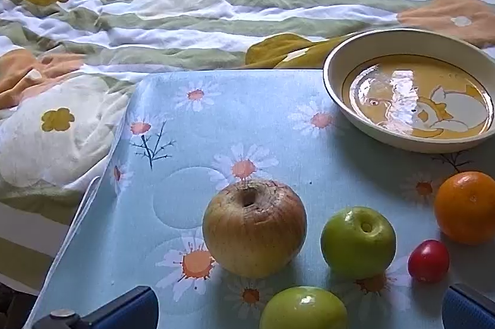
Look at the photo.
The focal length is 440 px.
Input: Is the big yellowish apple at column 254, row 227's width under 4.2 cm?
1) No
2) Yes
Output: 1
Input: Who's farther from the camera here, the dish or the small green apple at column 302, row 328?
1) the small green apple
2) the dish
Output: 2
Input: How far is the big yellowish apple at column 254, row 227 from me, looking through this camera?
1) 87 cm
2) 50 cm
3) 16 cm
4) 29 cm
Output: 4
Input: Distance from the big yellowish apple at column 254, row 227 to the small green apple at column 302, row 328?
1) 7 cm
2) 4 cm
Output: 1
